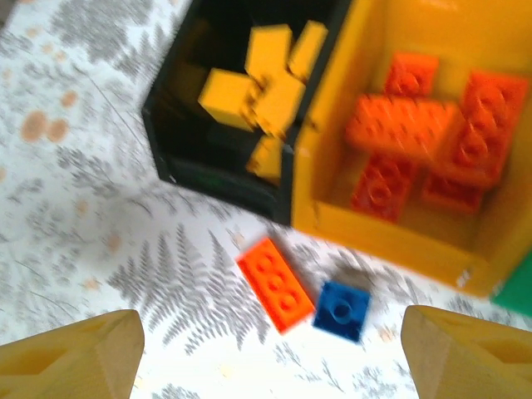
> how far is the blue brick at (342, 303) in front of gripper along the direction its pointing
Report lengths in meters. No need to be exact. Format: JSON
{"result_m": 0.09}
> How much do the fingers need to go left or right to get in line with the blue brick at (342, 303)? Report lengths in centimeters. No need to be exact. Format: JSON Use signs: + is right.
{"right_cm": 5}
